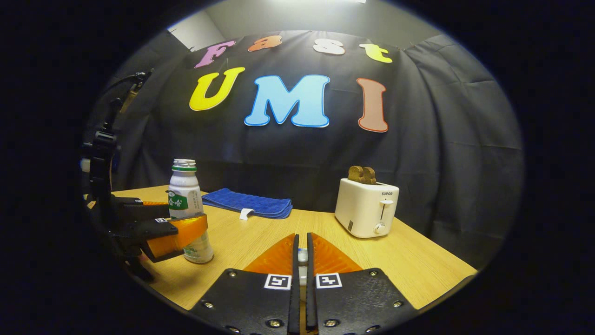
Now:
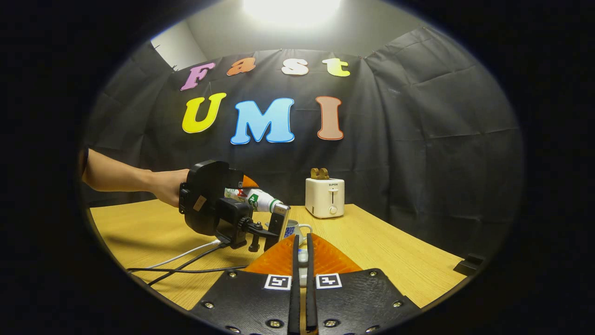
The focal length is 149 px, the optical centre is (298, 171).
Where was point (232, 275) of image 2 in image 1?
on the gripper
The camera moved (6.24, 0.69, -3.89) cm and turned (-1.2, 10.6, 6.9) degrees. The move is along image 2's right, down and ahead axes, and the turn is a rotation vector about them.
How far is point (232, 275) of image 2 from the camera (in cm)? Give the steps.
Same point in image 1: it moves with the camera, so can't triangulate
Depth by eye ≈ 5.9 cm
